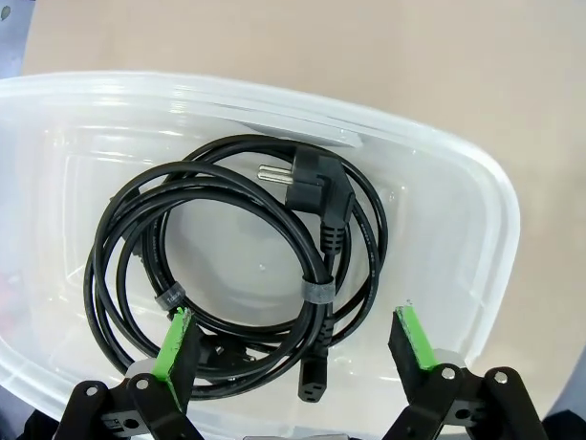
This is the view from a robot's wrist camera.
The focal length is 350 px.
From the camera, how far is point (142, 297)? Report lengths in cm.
25.9 centimeters.

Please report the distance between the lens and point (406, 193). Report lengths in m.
0.235 meters.

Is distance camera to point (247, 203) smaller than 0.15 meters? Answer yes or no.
No.

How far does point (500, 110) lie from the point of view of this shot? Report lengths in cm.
21.7 centimeters.

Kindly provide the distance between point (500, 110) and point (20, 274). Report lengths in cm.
39.8 centimeters.

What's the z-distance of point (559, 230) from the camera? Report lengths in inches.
9.2 inches.

